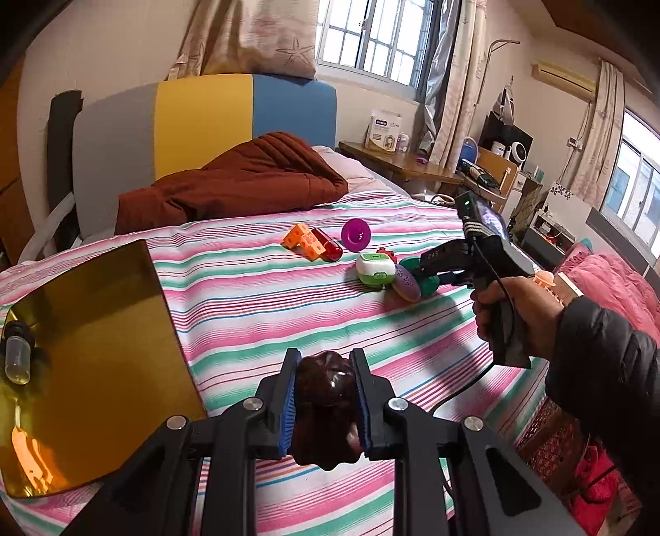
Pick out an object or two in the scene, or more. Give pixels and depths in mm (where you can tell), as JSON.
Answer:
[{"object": "small vial", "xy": [17, 355]}, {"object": "brown blanket", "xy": [231, 186], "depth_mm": 437}, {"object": "amber translucent box", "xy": [83, 363]}]

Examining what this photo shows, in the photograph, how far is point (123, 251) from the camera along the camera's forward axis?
0.857ft

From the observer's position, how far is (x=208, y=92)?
0.649 m

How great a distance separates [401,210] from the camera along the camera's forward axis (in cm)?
60.6

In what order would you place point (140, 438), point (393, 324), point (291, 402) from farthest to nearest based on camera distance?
point (393, 324) > point (140, 438) > point (291, 402)

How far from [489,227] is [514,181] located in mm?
2155

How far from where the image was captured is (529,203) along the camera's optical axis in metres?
1.981

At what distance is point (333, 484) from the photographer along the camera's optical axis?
156 mm

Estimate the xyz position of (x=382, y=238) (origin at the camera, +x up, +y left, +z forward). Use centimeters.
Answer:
(9.5, -11.3, 47.8)

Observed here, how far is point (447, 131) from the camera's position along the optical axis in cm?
130.1

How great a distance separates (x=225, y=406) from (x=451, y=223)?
67.2 centimetres

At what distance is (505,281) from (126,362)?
1.321ft

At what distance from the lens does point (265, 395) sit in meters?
0.081

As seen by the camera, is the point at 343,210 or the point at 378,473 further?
the point at 343,210

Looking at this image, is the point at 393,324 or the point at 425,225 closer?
the point at 393,324

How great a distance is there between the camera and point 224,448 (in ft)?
0.175

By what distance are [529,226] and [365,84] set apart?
2252mm

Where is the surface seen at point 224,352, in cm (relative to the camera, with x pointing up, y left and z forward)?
(-6.5, 10.0, 23.4)
